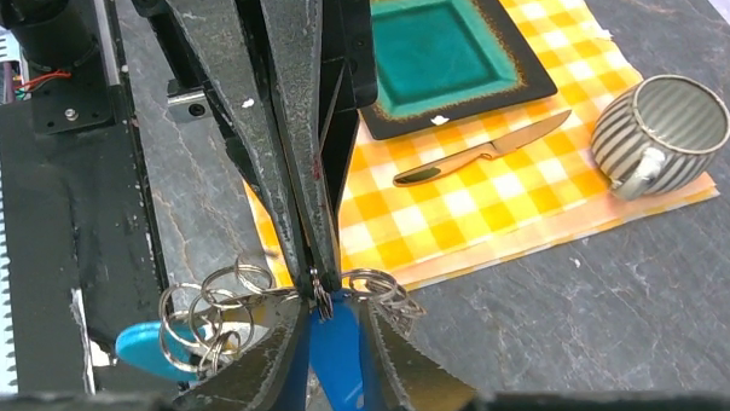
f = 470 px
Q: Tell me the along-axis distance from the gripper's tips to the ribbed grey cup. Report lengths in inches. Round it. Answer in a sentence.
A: Along where the gripper points, the separation between its tips and the ribbed grey cup is 11 inches.
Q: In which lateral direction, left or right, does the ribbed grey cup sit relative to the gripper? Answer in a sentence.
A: To center on the ribbed grey cup, the arm must translate right.
